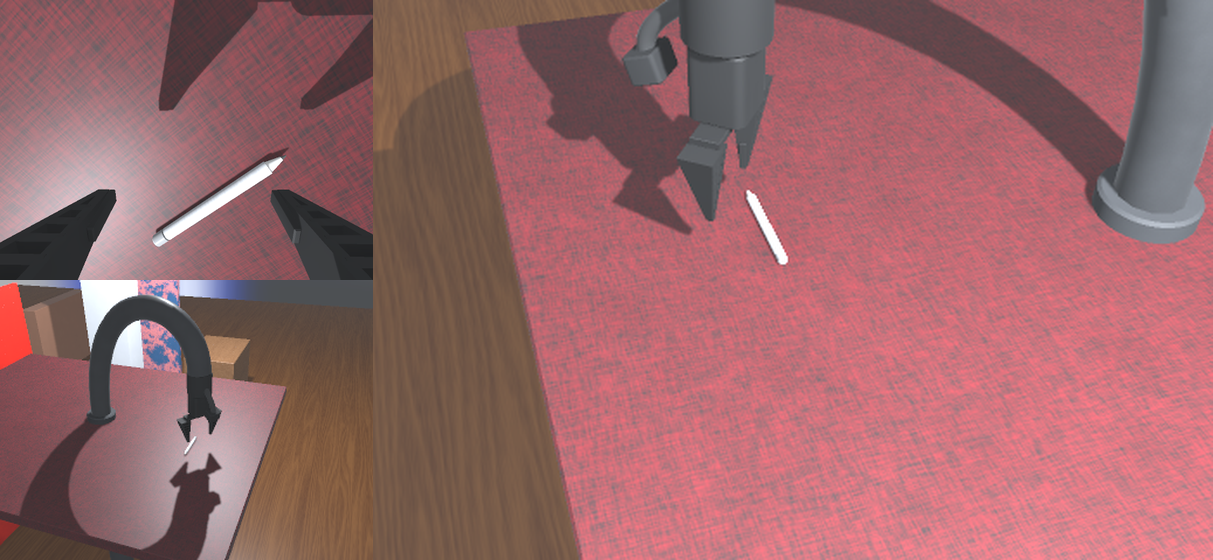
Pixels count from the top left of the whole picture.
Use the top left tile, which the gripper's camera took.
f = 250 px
Work out how far the pen seen at (217,200) is from the camera's viewpoint. (in millimetres) Digits only. Answer: 140
How long would a straight line from the pen seen at (217,200) to pixel (135,28) be, in millimetres? Digits only. Answer: 99
Please report the distance between the lens and pixel (359,101). (in millimetres) Digits only. Answer: 127
Quick one: pixel (364,210) or pixel (84,69), which is farther out from the camera? Answer: pixel (364,210)
